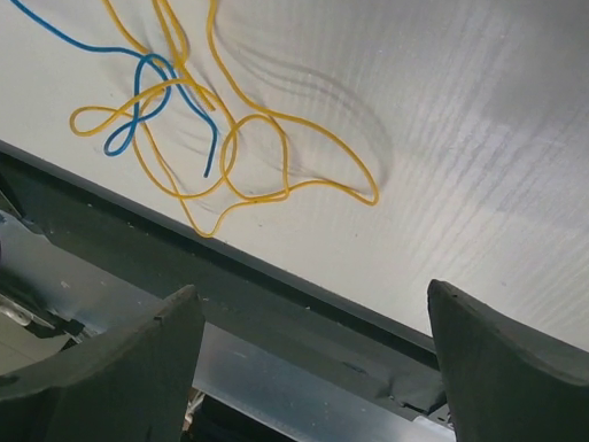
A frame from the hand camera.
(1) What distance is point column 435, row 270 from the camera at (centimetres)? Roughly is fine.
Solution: 22
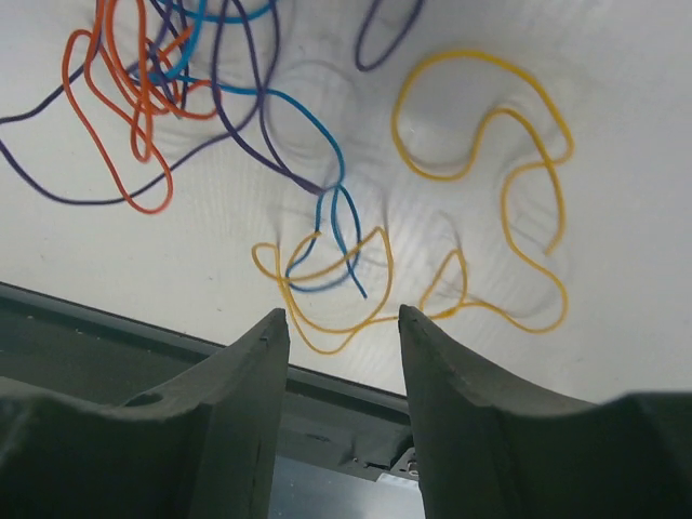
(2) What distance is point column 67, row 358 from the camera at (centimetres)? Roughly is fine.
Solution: 35
